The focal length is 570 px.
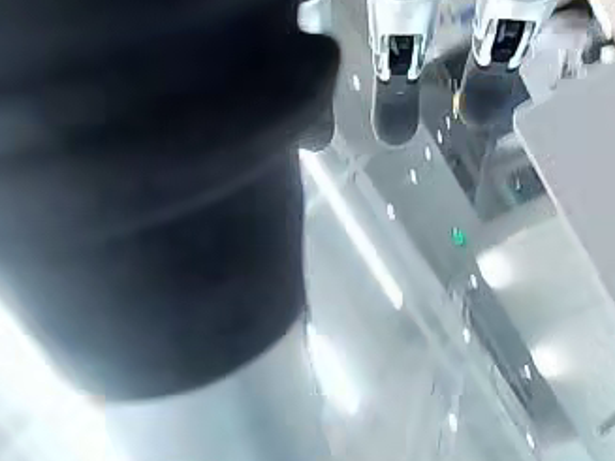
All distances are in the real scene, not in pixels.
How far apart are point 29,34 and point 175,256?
0.069 feet

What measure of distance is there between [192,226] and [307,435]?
0.027m

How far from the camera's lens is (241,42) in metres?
0.052

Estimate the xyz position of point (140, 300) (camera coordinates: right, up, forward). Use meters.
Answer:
(-0.016, -0.007, 0.054)

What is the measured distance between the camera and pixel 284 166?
5.9cm

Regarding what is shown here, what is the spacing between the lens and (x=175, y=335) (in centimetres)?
5.6

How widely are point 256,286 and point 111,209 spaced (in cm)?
1.6

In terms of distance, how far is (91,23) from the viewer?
0.150 feet

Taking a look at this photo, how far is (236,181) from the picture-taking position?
0.176 feet

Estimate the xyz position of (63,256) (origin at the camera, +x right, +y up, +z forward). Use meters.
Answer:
(-0.022, -0.002, 0.052)

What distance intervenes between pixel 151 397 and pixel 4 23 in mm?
36

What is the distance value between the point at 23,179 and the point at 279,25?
27 millimetres

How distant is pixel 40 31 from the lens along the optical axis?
0.046 metres

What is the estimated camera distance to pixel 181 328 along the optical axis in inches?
2.19

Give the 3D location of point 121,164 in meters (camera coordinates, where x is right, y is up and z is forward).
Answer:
(-0.016, 0.006, 0.051)

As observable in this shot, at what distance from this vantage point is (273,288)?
0.197 ft

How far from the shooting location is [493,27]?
6.30 inches
